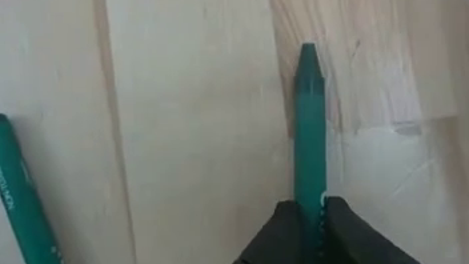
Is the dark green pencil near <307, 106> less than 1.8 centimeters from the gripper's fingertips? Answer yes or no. No.
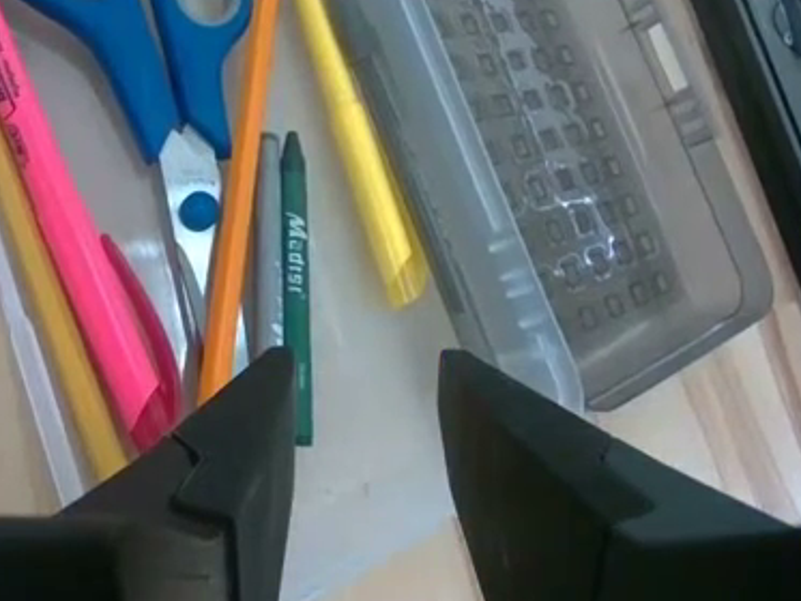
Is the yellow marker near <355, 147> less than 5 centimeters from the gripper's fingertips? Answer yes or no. No.
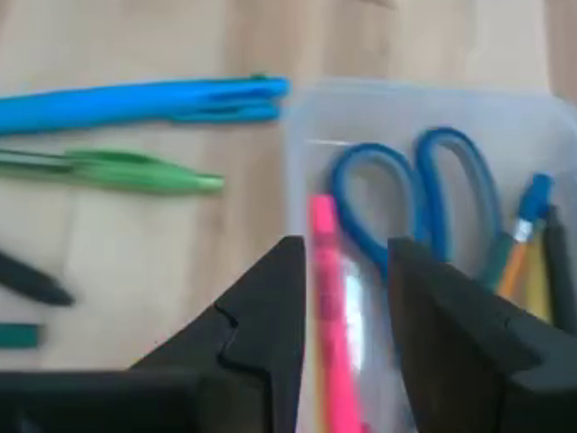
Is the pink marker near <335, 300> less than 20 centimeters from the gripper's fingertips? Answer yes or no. Yes.
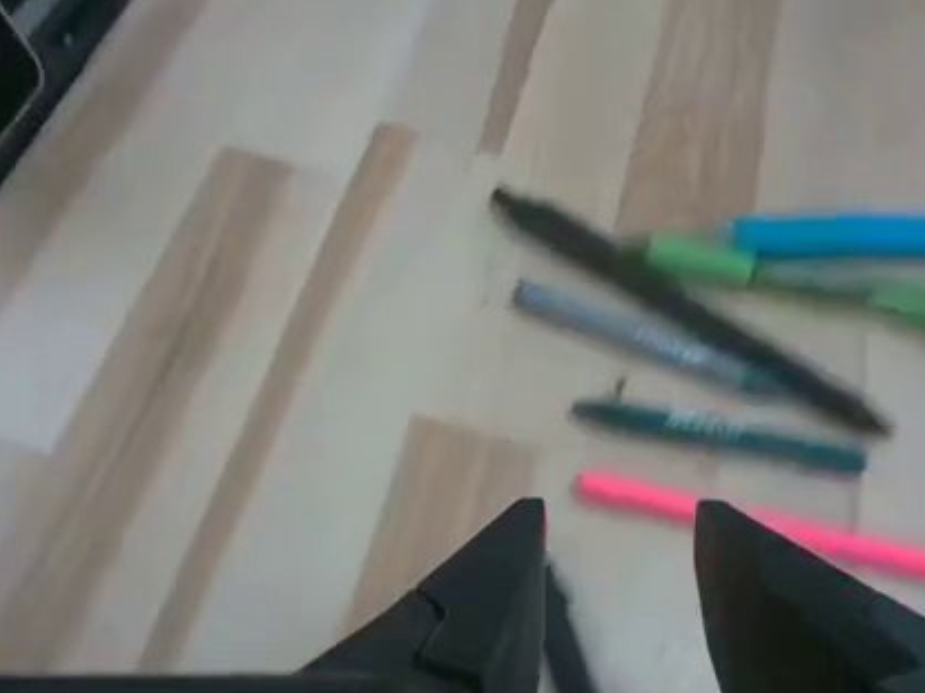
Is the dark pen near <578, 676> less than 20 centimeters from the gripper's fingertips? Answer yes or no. Yes.
